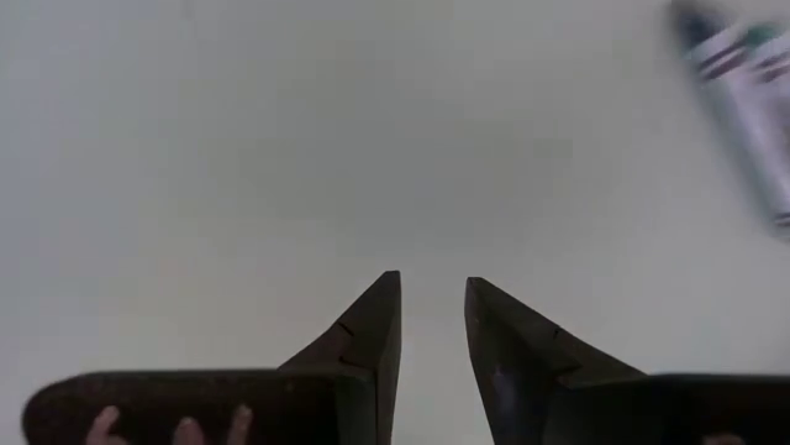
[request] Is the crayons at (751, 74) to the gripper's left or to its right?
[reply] Pretty sure it's right.
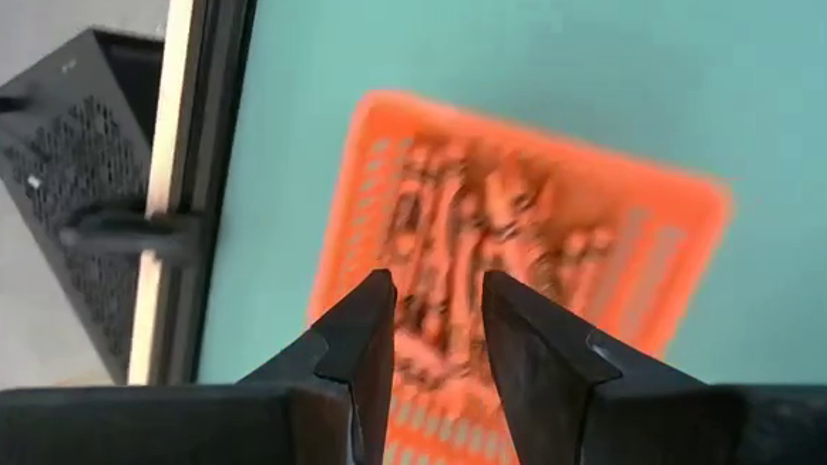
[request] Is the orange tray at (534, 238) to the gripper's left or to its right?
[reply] Pretty sure it's right.
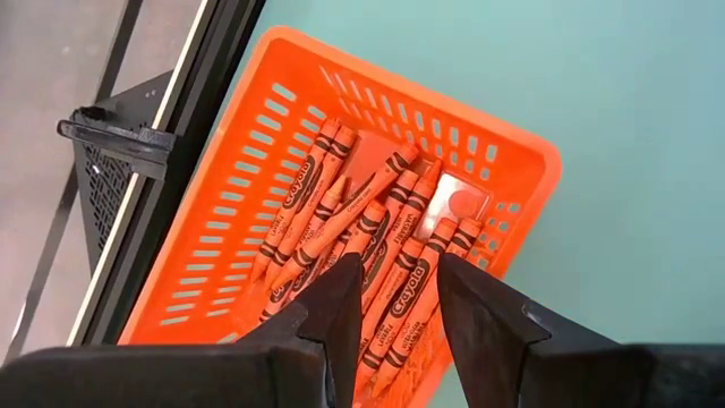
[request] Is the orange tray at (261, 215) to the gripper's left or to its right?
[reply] Pretty sure it's left.
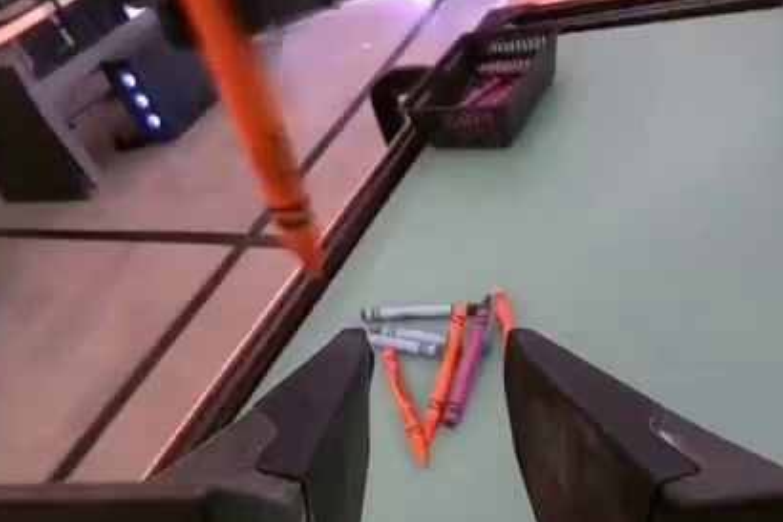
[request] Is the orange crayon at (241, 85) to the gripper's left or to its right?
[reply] Pretty sure it's left.
